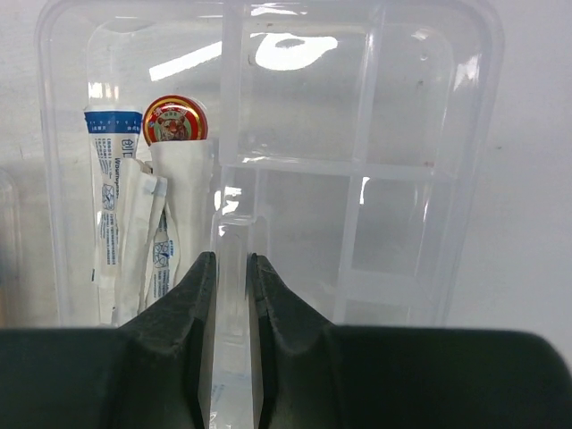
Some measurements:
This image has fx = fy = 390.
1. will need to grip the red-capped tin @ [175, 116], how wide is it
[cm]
1.8
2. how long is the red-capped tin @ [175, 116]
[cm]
2.6
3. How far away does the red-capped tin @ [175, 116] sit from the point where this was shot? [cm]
15.7
